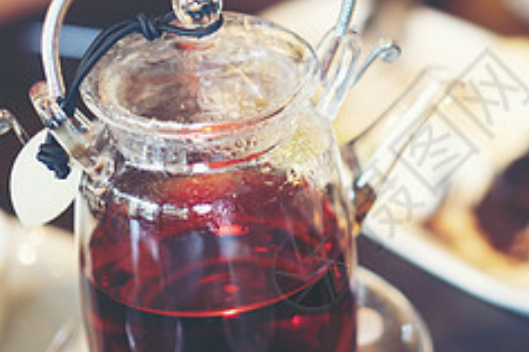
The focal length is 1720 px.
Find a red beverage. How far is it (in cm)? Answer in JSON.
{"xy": [218, 299], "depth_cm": 55.3}
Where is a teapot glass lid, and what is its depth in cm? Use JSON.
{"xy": [200, 72], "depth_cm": 56.0}
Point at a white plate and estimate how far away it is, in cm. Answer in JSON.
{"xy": [496, 142], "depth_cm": 78.8}
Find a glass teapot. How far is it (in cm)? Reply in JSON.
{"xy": [218, 198], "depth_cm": 55.1}
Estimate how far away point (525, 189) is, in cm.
74.5
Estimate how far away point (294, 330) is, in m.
0.563
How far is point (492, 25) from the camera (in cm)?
88.7
